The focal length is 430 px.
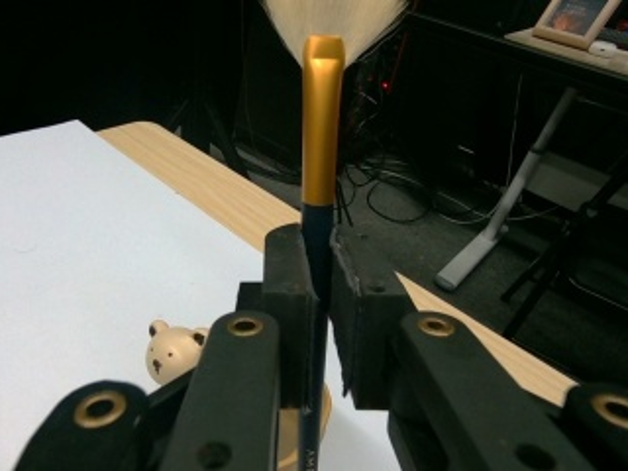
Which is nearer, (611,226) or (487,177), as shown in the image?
(611,226)

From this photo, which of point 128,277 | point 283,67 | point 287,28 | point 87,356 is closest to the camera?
point 287,28

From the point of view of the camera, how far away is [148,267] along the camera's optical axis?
341mm

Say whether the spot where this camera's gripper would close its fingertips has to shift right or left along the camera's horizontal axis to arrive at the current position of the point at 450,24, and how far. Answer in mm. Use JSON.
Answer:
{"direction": "right", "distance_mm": 272}

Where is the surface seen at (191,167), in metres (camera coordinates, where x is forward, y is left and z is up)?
(0.505, 0.148, 0.082)

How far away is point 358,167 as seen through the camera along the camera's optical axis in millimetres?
1926

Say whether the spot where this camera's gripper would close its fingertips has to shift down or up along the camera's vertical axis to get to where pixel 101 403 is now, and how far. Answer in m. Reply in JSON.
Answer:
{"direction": "down", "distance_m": 0.016}

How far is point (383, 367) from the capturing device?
7.5 centimetres

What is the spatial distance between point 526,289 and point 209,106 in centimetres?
122.4

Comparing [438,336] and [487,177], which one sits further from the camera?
[487,177]

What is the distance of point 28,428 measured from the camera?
8.94 inches

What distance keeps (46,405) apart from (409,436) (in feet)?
0.829

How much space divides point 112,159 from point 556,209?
5.141 ft

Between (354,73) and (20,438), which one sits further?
(354,73)

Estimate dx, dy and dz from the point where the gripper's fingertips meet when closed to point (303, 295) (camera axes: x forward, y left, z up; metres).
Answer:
(-0.043, 0.002, -0.003)

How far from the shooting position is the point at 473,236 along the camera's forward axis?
5.436 feet

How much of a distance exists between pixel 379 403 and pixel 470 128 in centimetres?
187.4

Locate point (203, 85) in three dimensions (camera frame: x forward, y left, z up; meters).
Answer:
(1.390, 0.370, 0.499)

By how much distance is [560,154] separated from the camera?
1363mm

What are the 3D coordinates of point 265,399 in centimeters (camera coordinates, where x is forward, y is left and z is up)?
(5.2, 0.6, -2.0)

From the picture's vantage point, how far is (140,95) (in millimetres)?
1246

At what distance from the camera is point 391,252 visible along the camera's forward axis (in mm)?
1505

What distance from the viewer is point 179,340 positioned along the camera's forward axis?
6.82 inches

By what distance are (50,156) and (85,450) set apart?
0.480 meters

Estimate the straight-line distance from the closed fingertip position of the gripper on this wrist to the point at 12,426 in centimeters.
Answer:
22.7

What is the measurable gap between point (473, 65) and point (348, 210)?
72.5 cm

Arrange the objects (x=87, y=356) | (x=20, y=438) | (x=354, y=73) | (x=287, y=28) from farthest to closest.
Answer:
(x=354, y=73)
(x=87, y=356)
(x=20, y=438)
(x=287, y=28)
